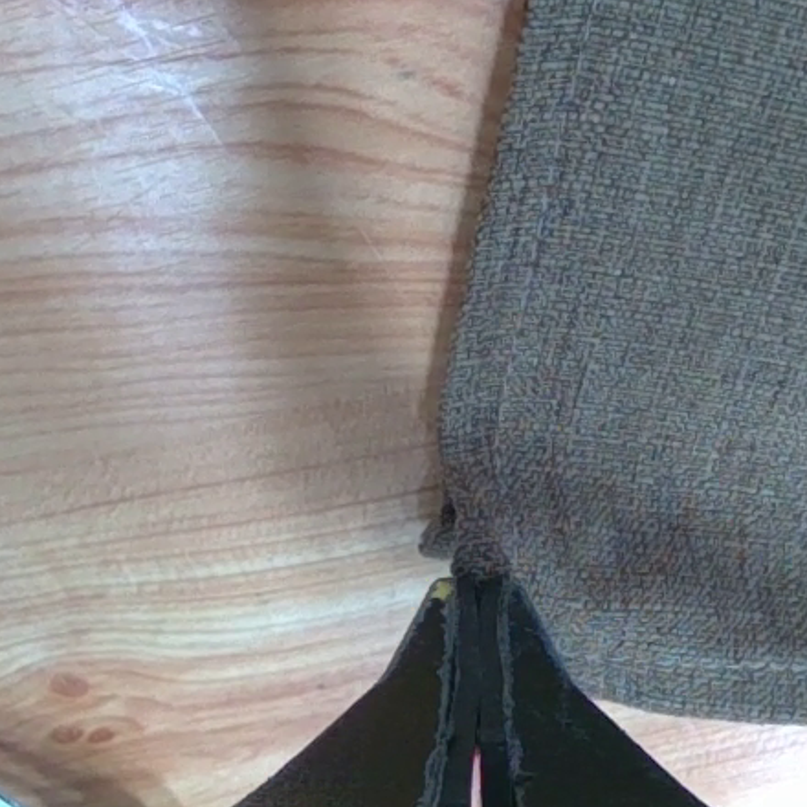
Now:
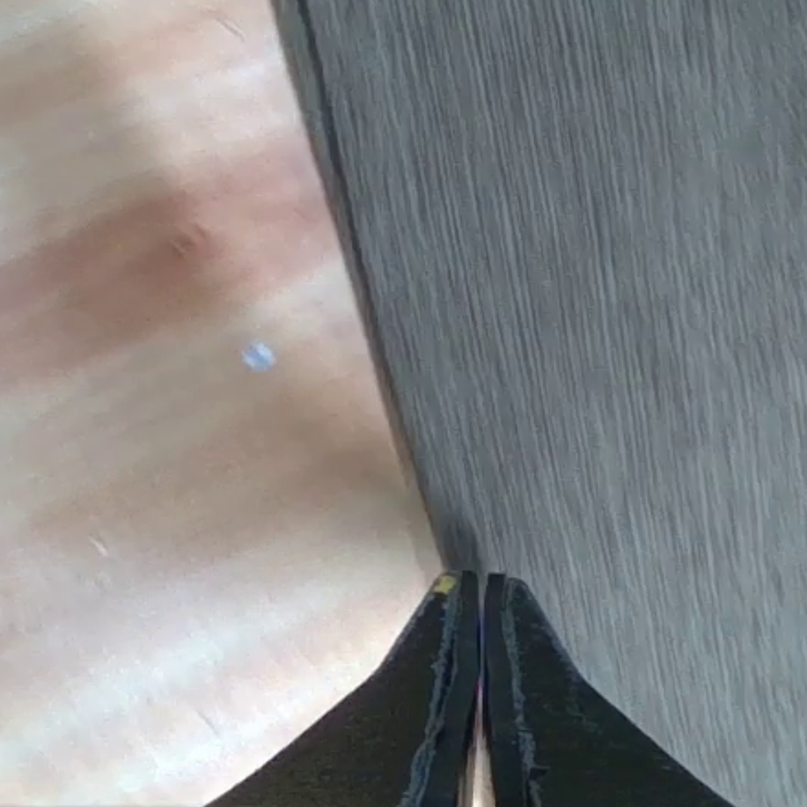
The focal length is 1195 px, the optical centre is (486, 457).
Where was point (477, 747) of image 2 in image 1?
on the gripper
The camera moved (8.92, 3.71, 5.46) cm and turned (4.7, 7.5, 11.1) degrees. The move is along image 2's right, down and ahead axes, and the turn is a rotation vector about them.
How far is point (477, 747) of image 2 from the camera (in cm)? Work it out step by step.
Match in image 1: it moves with the camera, so can't triangulate
Depth by eye ≈ 9.6 cm
